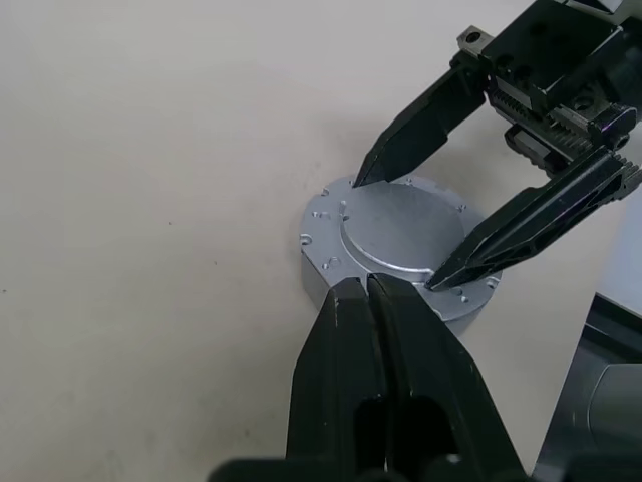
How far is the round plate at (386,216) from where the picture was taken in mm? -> 172
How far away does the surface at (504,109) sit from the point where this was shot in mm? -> 167
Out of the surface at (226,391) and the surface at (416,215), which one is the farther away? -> surface at (416,215)
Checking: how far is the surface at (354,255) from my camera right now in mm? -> 160
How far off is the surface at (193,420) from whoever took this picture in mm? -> 141
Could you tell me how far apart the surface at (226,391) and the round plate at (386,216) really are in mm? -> 96
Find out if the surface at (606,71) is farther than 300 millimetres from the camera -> No
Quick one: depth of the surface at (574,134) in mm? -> 140
